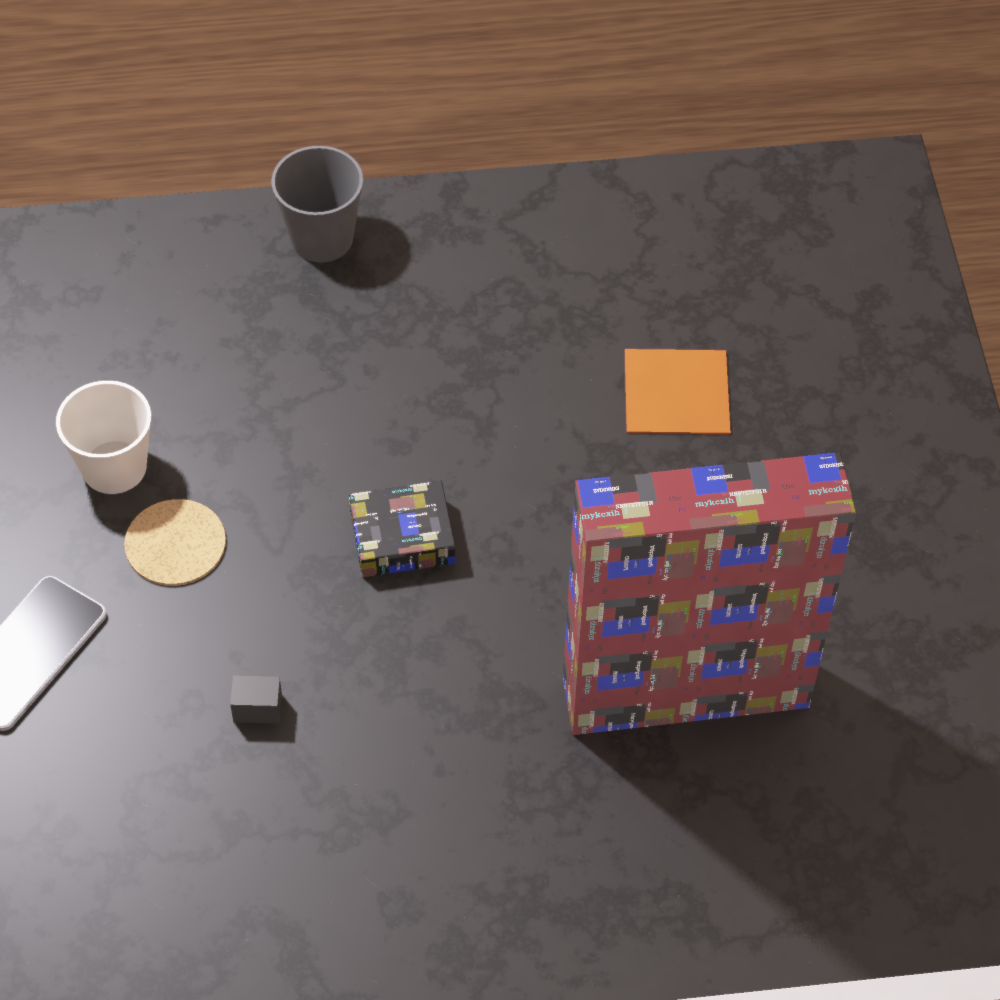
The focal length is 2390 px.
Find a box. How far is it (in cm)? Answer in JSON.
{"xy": [402, 528], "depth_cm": 210.2}
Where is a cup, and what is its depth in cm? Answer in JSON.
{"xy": [106, 434], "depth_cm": 217.5}
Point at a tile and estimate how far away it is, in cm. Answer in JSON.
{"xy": [676, 391], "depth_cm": 222.2}
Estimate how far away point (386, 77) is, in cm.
331.5
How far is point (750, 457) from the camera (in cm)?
218.5
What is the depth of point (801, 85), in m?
3.314
